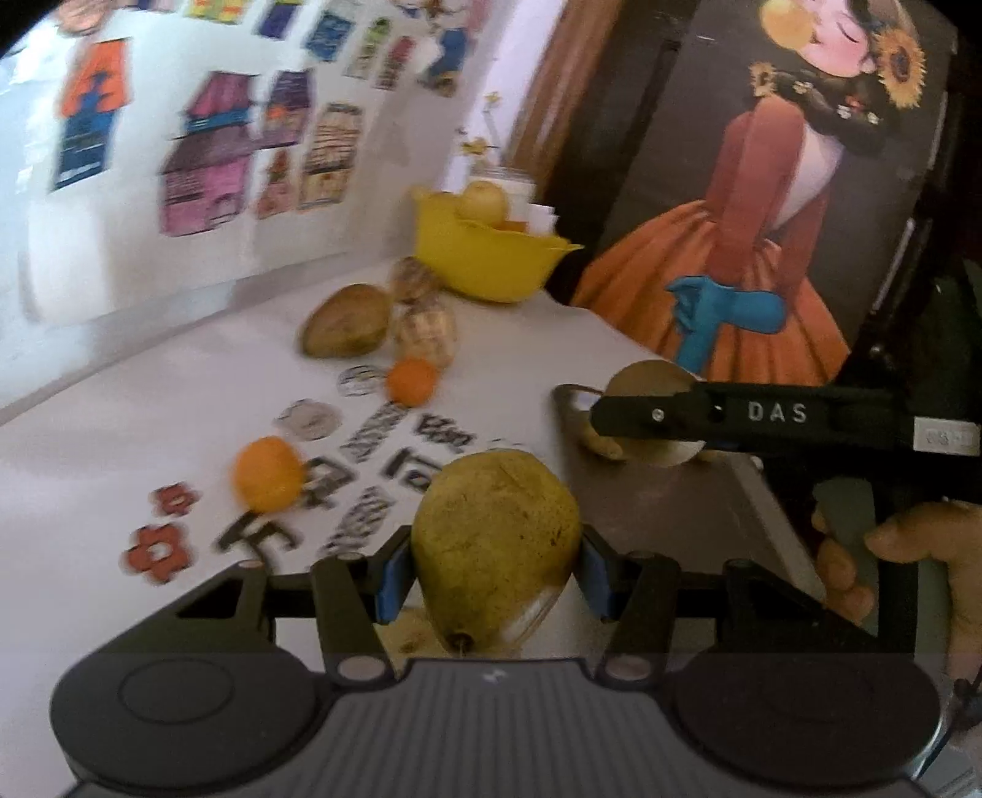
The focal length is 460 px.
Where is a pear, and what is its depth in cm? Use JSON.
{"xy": [496, 525], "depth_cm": 12.1}
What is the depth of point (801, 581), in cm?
26.2
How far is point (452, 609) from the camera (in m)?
0.114
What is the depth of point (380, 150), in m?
0.402
